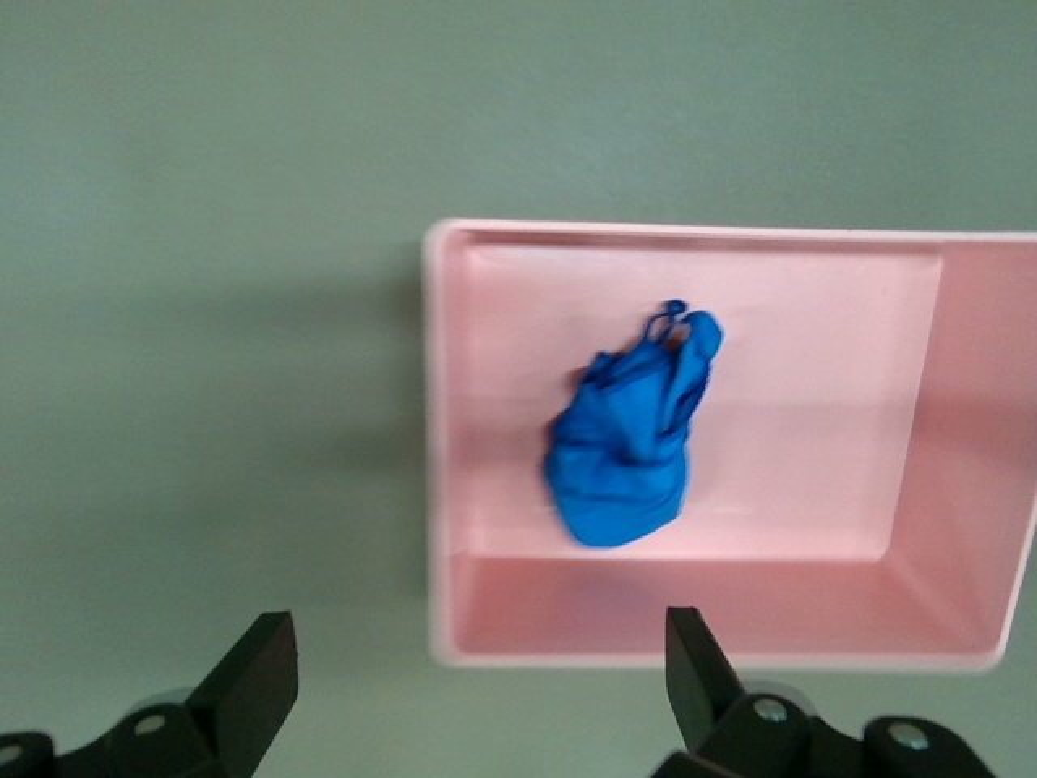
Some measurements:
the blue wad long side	15.5 centimetres
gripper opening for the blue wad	7.4 centimetres
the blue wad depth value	38.8 centimetres
